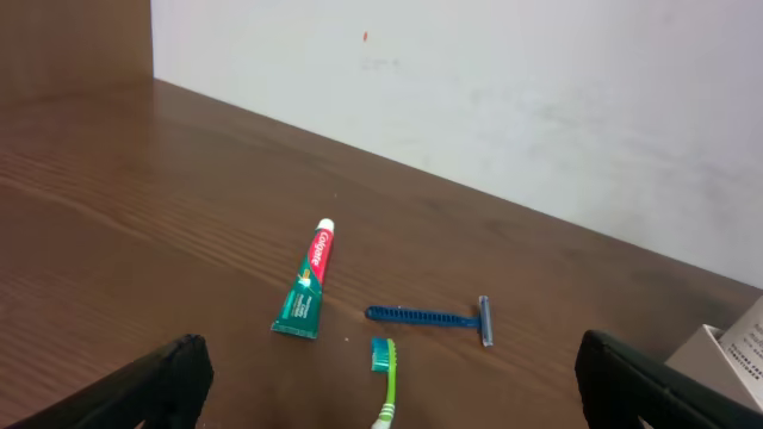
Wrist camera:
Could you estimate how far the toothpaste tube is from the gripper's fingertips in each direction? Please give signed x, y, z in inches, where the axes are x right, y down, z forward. (-2.7, 1.9, 7.9)
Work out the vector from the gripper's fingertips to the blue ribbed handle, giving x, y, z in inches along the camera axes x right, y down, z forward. (0.5, 2.1, 9.5)
